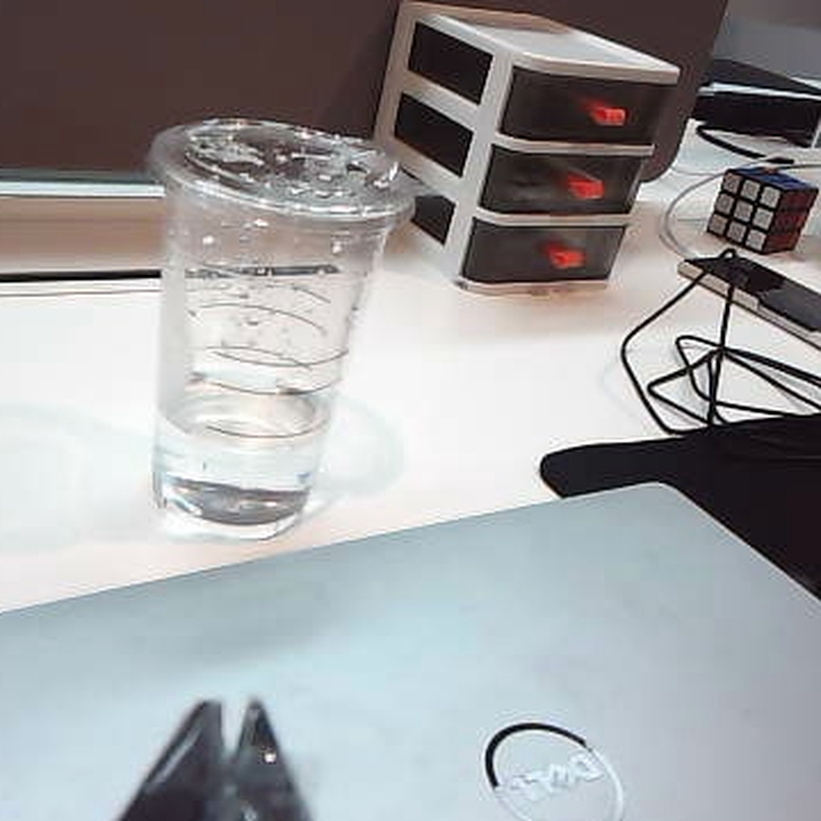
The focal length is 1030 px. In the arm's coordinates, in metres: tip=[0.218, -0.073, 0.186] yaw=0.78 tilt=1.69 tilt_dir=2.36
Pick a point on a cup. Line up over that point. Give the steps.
Cup: pixel (283, 213)
Where the gripper would land: below the picture
Error right in the picture ~ -0.005 m
Error up in the picture ~ 0.250 m
Picture right, in the arm's axes = (cos(yaw), sin(yaw)) = (cos(0.78), sin(0.78)) = (0.711, 0.703)
Picture up, in the arm's axes = (-sin(yaw), cos(yaw)) = (-0.703, 0.711)
Move = error right * picture right + error up * picture up = -0.005 * (0.711, 0.703) + 0.250 * (-0.703, 0.711) = (-0.179, 0.174) m
New position = tip + move = (0.218, -0.073) + (-0.179, 0.174) = (0.039, 0.101) m
Length of the move = sqrt((-0.179)**2 + 0.174**2) = 0.250 m
Lined up before the move (within 0.02 m)? 0.250 >= 0.02, so no
